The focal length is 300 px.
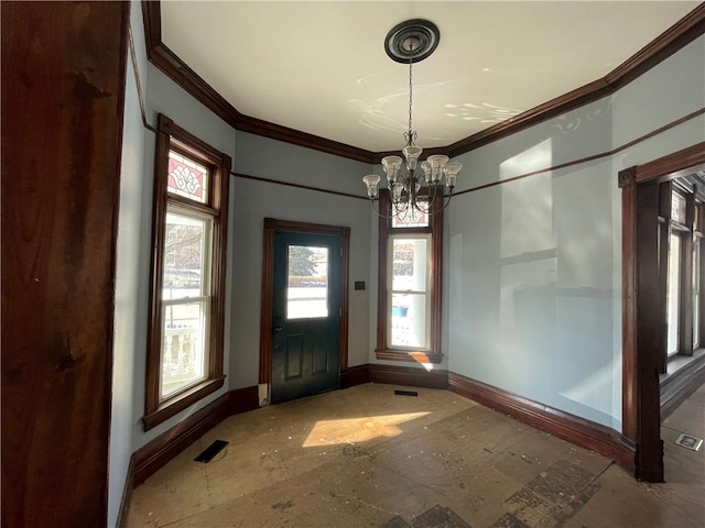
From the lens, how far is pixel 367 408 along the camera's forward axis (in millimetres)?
3287

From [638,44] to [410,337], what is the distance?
3416 mm

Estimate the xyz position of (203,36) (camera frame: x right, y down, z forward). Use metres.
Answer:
(-1.04, -1.58, 2.09)

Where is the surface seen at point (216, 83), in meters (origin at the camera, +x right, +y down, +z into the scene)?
(-1.18, -1.58, 2.63)

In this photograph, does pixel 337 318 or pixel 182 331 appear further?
pixel 337 318

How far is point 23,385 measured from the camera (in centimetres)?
71

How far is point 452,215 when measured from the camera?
388cm

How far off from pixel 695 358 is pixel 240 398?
5998 mm

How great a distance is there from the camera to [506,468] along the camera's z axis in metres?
2.32

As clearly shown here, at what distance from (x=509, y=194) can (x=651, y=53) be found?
4.64ft

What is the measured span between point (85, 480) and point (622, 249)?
329 cm

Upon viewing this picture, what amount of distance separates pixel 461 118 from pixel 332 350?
3.03 m

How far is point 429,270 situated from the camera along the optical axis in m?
4.01

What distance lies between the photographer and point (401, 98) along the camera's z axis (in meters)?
2.80

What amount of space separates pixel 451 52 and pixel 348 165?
1933 millimetres

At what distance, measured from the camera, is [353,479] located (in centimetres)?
217

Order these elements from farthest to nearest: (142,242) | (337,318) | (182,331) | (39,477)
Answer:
(337,318) > (182,331) > (142,242) > (39,477)

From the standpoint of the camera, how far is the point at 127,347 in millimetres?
1786

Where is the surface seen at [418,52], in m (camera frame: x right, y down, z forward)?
(0.47, -1.53, 2.18)

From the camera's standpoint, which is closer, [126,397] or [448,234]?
[126,397]

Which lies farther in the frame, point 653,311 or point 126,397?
point 653,311

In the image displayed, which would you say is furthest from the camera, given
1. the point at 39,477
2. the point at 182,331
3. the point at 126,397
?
the point at 182,331

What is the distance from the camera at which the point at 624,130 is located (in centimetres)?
239
